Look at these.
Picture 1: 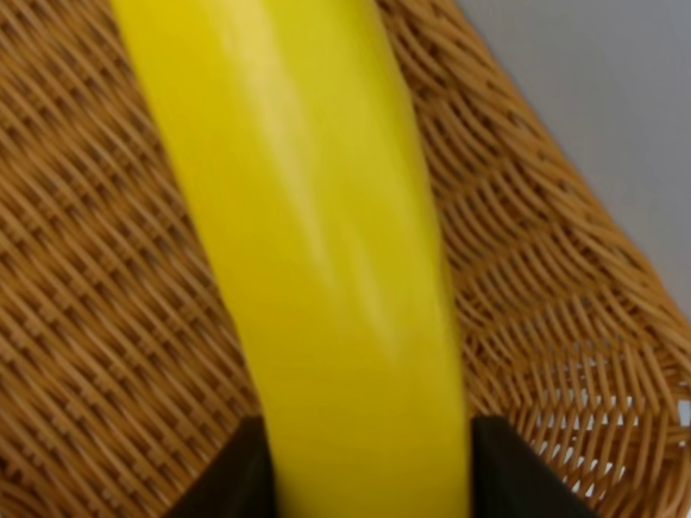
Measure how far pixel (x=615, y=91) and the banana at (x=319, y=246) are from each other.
~138mm
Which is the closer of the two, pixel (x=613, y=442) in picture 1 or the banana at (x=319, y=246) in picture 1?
the banana at (x=319, y=246) in picture 1
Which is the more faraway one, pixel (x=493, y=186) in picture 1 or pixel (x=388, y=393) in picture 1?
pixel (x=493, y=186) in picture 1
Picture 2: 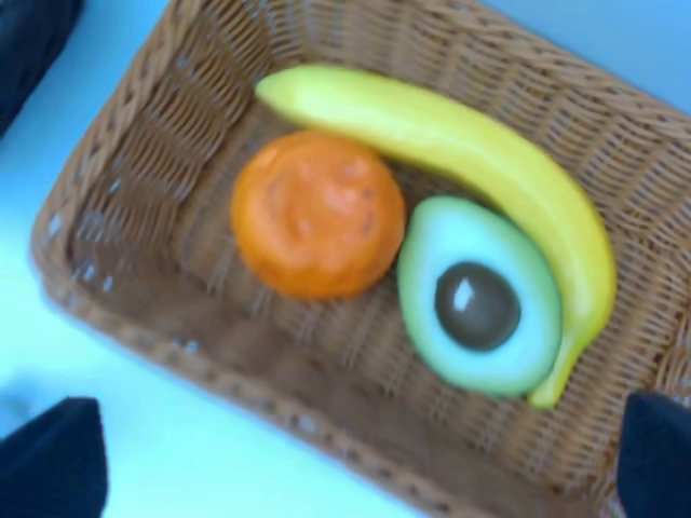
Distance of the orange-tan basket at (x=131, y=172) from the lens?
~271mm
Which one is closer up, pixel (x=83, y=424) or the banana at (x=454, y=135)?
pixel (x=83, y=424)
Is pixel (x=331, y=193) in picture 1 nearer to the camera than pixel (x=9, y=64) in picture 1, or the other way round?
pixel (x=331, y=193) in picture 1
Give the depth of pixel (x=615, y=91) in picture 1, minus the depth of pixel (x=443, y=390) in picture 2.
-115mm
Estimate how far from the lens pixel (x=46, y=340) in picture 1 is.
~204mm
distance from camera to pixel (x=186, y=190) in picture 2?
~307mm
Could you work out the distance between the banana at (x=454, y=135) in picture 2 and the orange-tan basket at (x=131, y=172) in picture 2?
~136mm
